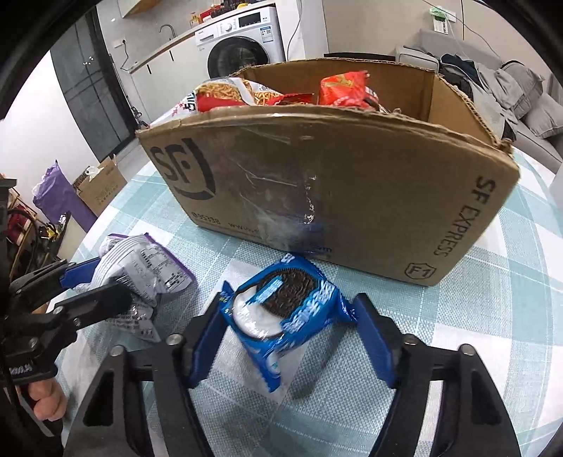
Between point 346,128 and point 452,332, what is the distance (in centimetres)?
13.3

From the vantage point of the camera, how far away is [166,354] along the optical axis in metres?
0.062

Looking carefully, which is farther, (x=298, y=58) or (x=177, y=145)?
(x=298, y=58)

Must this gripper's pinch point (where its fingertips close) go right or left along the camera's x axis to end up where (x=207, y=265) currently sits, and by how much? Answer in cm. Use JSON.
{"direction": "left", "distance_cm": 6.7}

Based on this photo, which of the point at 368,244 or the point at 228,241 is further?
the point at 228,241

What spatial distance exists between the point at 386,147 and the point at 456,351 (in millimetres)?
86

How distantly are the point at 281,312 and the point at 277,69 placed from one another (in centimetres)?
22.2

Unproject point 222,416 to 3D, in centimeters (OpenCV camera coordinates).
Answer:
(-4.1, 10.3, 9.3)

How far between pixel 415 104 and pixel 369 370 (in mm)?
217

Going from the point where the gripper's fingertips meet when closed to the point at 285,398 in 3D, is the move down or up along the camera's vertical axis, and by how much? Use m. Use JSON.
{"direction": "down", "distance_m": 0.050}

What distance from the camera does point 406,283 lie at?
12.7 cm

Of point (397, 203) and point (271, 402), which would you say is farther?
point (271, 402)

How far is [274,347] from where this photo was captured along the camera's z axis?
87mm

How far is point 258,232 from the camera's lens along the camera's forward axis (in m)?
0.143

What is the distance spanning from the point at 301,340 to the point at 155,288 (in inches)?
3.77

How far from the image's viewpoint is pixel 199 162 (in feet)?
0.335

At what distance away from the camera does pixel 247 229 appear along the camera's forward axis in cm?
14.6

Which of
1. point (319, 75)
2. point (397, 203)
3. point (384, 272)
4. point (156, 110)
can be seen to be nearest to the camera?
point (397, 203)

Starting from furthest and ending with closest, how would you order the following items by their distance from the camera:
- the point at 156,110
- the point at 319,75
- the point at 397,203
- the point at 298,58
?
the point at 156,110, the point at 298,58, the point at 319,75, the point at 397,203

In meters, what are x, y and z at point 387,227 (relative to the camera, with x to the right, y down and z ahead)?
(0.043, -0.007, 0.091)

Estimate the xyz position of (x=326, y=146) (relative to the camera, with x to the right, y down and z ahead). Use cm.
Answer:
(1.2, -3.4, 7.0)

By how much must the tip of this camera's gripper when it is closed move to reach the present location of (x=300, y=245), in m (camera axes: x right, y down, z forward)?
(0.004, -0.035, 0.007)

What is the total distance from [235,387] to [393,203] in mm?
129

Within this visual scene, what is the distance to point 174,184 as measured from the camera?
5.21 inches

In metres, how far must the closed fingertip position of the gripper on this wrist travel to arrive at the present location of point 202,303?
0.067

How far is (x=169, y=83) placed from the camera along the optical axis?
1.350 meters

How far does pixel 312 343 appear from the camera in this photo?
0.116 m
